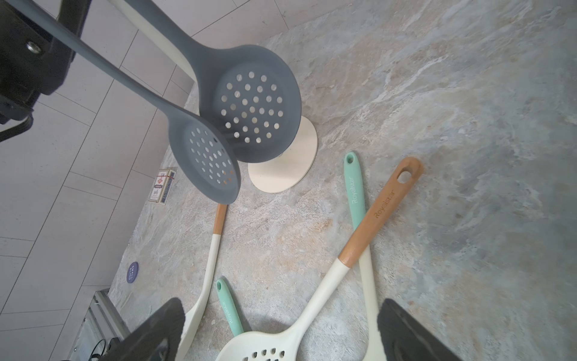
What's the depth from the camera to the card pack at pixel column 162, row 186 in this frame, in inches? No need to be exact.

Somewhere near 22 in.

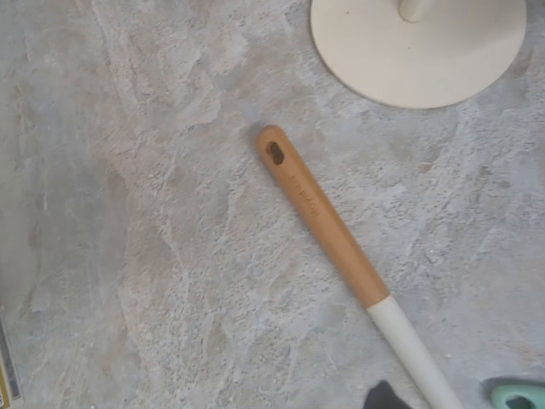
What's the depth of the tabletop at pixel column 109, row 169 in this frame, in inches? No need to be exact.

Somewhere near 12 in.

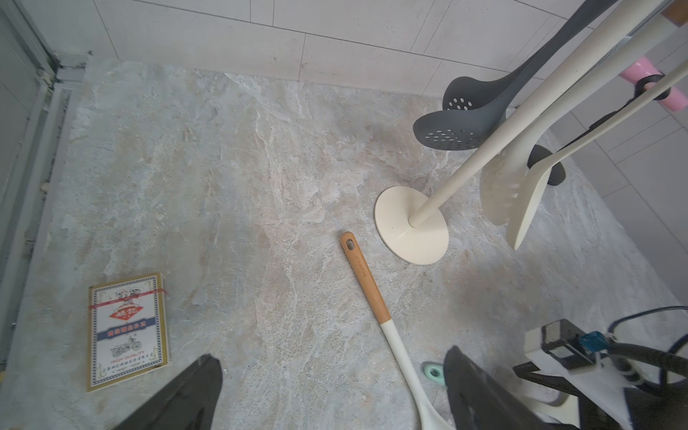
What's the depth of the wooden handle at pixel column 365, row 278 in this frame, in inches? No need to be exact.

Somewhere near 13 in.

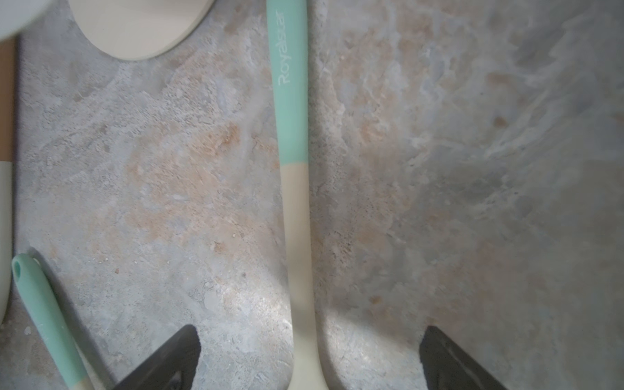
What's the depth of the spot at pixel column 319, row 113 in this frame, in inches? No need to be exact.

Somewhere near 5 in.

